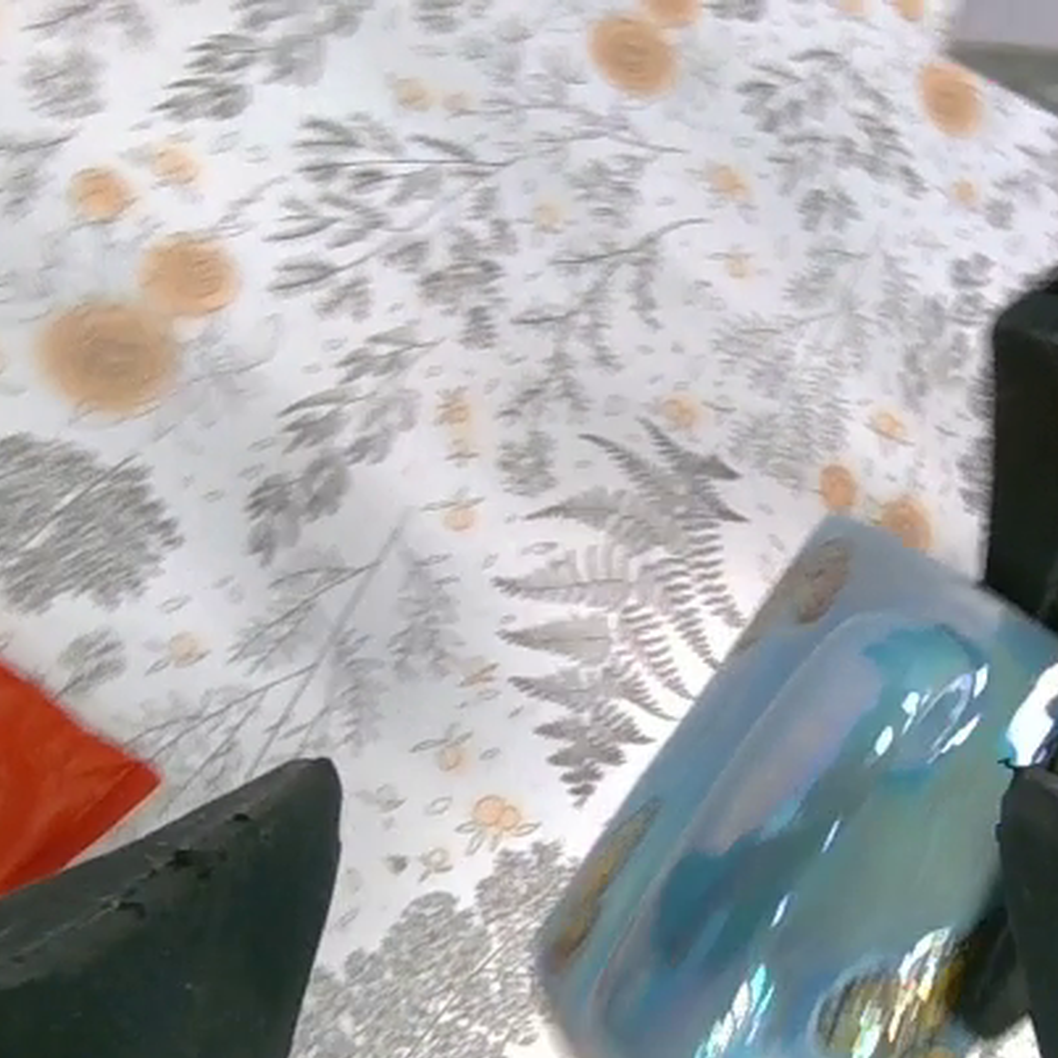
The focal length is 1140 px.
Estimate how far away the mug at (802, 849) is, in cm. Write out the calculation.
Physical span ≈ 6.7 cm
Endpoints: (661, 750), (967, 964)
Span in pixels = √((967 − 661)² + (964 − 750)²) = 373 px
Distance = focal length × physical span ÷ span in pixels = 1140 × 6.7 ÷ 373 = 20.5 cm
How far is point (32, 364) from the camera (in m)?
0.364
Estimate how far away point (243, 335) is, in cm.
39.6
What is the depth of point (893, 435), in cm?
52.2
